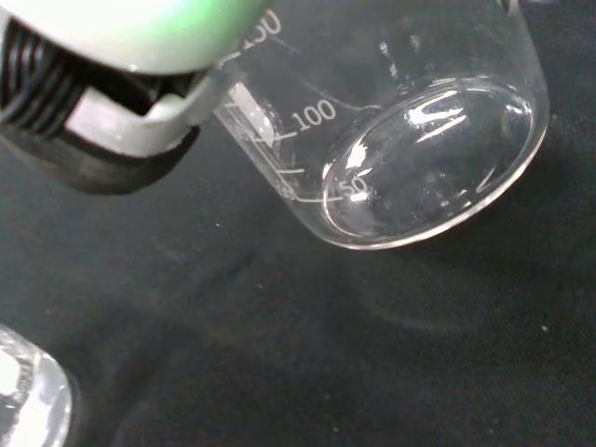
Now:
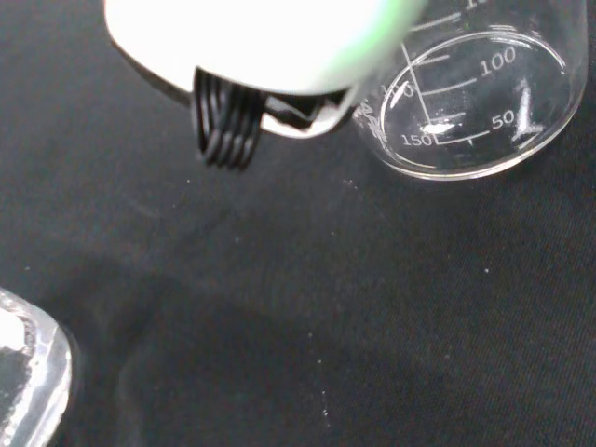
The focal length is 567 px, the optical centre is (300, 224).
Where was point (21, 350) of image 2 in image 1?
[12, 395]
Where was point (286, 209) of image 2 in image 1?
[314, 253]
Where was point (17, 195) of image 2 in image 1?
[53, 239]
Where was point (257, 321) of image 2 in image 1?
[270, 377]
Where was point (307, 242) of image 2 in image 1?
[334, 289]
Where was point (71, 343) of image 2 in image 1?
[74, 393]
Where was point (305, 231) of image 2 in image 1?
[333, 277]
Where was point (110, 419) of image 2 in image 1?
out of view
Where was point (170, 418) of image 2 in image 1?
out of view
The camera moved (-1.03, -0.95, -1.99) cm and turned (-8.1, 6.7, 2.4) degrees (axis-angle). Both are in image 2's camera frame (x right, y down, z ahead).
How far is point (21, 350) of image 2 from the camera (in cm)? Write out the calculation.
Match in image 1: (12, 395)
Lens distortion: small
Without the rotation = (12, 395) rotated by (8.1, -6.7, -2.4) degrees = (-59, 333)
Shift in x = -59 − 21 = -80 px
Pixels from centre = -59 − 300 = -359 px
Depth = (focal length × move right − pixels from centre × move ahead) ÷ shift = (567 × (-1.03) − (-359) × (-1.99)) ÷ (-80) = (-584.01 − 714.41) ÷ (-80) = -1298.42 ÷ (-80) = 16.2 cm
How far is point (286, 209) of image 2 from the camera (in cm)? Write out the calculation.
Match in image 1: (314, 253)
Lens distortion: small
Without the rotation = (314, 253) rotated by (8.1, -6.7, -2.4) degrees = (247, 173)
Shift in x = 247 − 286 = -39 px
Pixels from centre = 247 − 300 = -53 px
Depth = (focal length × move right − pixels from centre × move ahead) ÷ shift = (567 × (-1.03) − (-53) × (-1.99)) ÷ (-39) = (-584.01 − 105.47) ÷ (-39) = -689.48 ÷ (-39) = 17.7 cm
